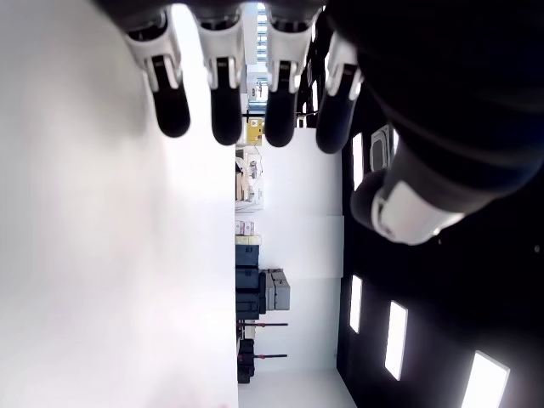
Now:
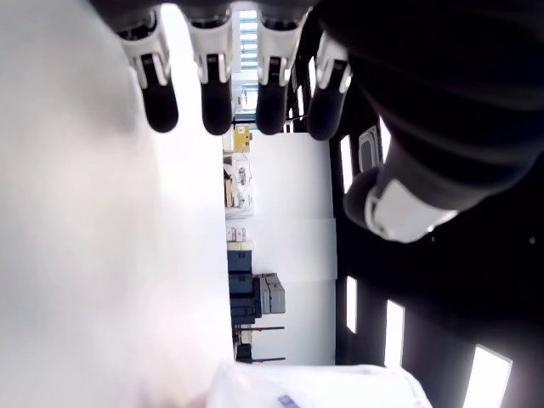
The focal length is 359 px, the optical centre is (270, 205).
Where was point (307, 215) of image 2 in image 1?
[315, 213]
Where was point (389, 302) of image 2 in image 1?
[393, 303]
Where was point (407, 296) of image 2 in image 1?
[410, 298]
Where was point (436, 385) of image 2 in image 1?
[435, 388]
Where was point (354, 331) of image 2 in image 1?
[356, 330]
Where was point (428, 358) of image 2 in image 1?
[428, 361]
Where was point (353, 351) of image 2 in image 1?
[354, 351]
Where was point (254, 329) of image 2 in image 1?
[258, 325]
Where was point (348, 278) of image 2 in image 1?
[354, 277]
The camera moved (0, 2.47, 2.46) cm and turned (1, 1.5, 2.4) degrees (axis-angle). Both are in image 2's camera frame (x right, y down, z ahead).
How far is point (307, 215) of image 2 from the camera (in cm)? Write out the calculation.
Same point in image 1: (315, 213)
Lens distortion: small
Corrected for the turn = (315, 213) rotated by (-1, -1.5, -2.4) degrees = (306, 218)
Parallax in y = 218 - 215 = 3 px, too small to triangulate
Depth by eye ≈ 465.5 cm
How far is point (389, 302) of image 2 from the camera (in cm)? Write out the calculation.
Same point in image 1: (393, 303)
Lens distortion: too large to triangulate
Depth by eye ≈ 346.1 cm
